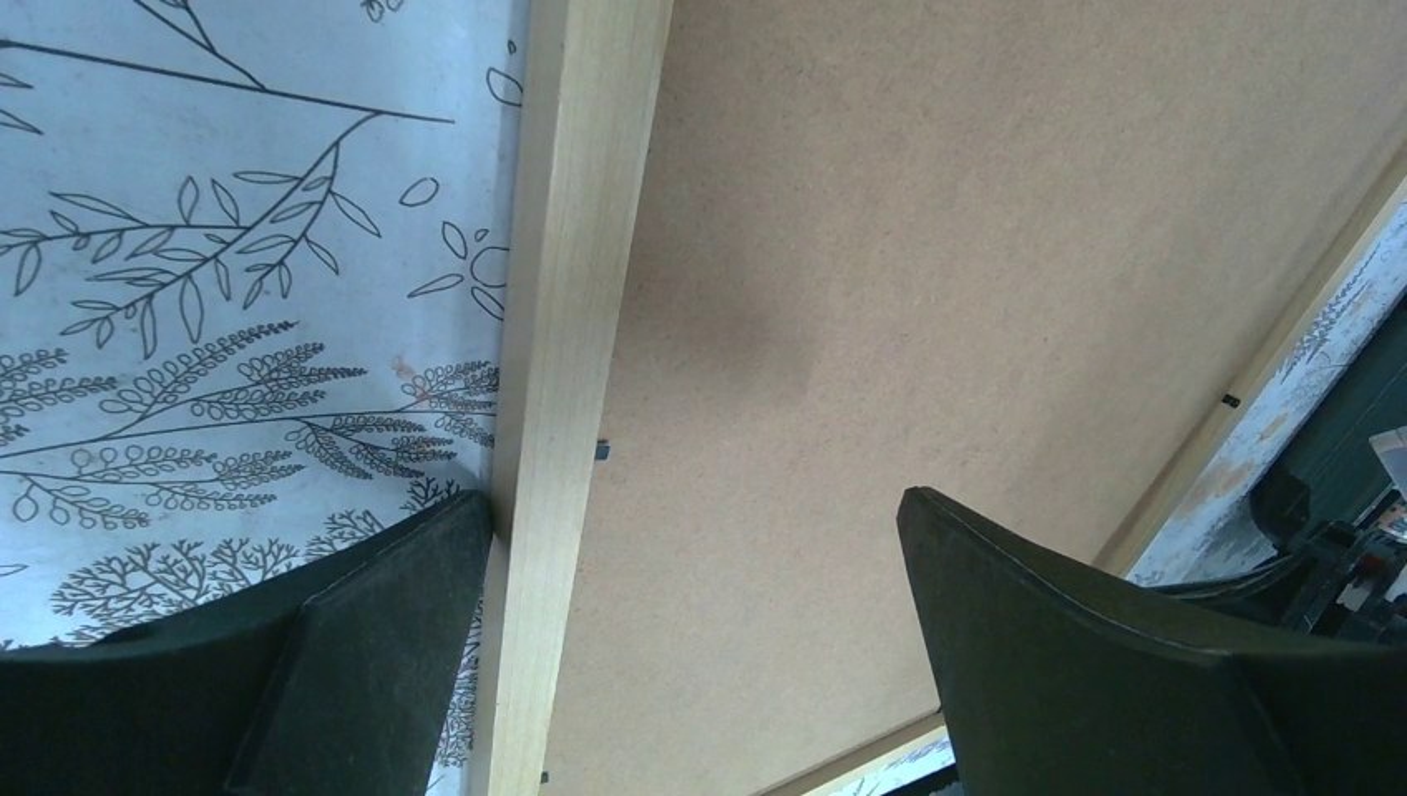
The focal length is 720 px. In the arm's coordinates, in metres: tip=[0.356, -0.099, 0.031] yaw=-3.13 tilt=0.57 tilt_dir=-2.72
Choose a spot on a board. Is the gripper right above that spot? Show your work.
Board: at (929, 299)
Spot straight below the gripper: (659, 448)
Gap right in the picture ≈ 0.076 m
Gap up in the picture ≈ 0.017 m
Picture right, in the arm's axes = (cos(yaw), sin(yaw)) = (cos(-3.13), sin(-3.13)) = (-1.000, -0.012)
Picture up, in the arm's axes = (-sin(yaw), cos(yaw)) = (0.012, -1.000)
Move = gap right × picture right + gap up × picture up = 0.076 × (-1.000, -0.012) + 0.017 × (0.012, -1.000) = (-0.076, -0.018) m
Target = tip + move = (0.356, -0.099) + (-0.076, -0.018) = (0.280, -0.117) m
Length of the move = √((-0.076)² + (-0.018)²) = 0.078 m
Lined up (within 0.02 m)? 0.078 ≥ 0.02, so no
